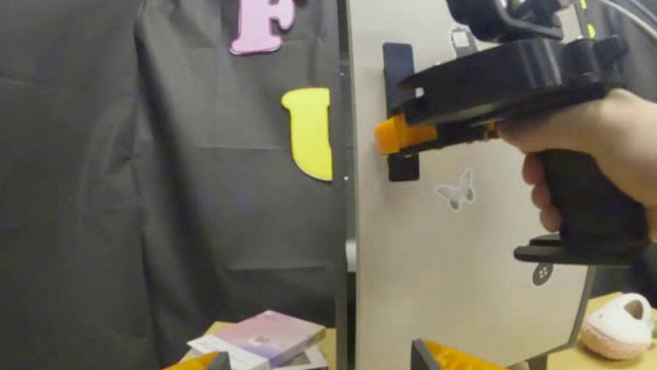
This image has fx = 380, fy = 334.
[request] Please tell me the depth of point (543,355) as seen from the camera. Answer in inches. A rough figure will do.
[reply] The depth is 19 inches.
[request] Estimate how far from the lens point (459,203) is. Answer in inches. A rough figure will do.
[reply] It's about 16 inches away.
[request] If you stretched a string from point (14,266) straight to point (543,355), how long would it be? Answer in inches. A rough figure will do.
[reply] Estimated: 44 inches.
[request] Can you measure point (188,242) to point (102,73)? Answer in inches. A rough figure will do.
[reply] Roughly 26 inches in a straight line.
